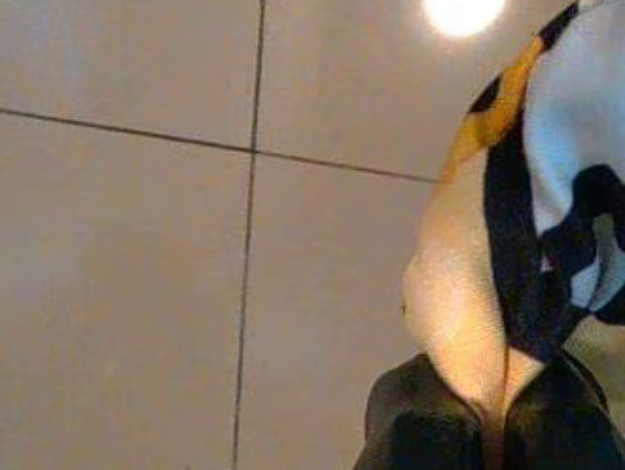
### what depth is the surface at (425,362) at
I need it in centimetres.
8.9

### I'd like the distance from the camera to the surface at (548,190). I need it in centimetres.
8.1

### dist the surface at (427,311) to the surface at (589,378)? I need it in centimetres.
2.3

